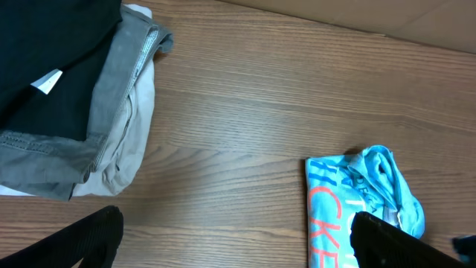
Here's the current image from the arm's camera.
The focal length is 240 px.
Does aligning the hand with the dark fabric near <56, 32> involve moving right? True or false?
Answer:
false
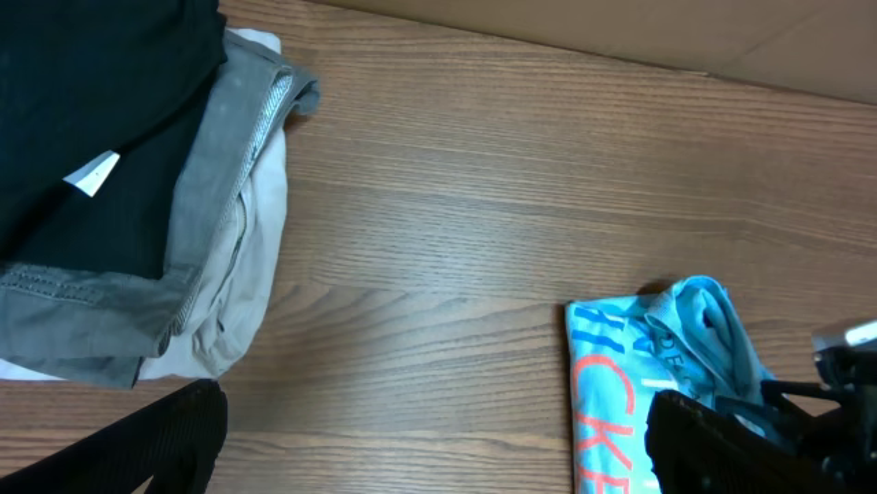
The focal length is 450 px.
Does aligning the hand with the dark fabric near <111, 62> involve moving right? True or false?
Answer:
false
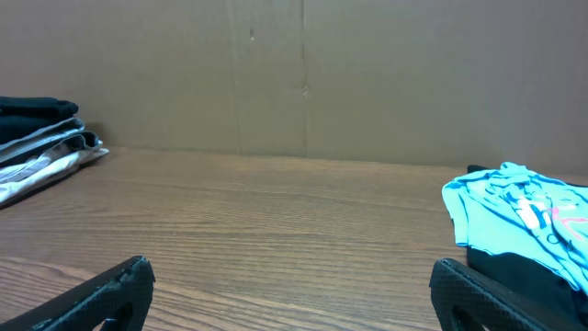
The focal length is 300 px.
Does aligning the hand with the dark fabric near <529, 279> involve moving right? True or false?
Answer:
true
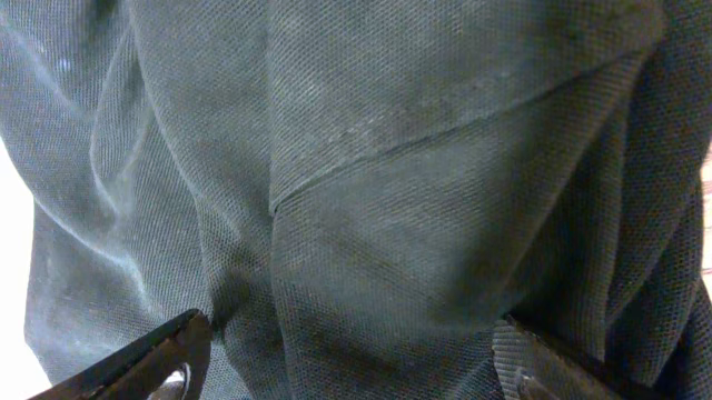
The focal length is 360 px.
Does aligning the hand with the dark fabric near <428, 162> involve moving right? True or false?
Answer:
true
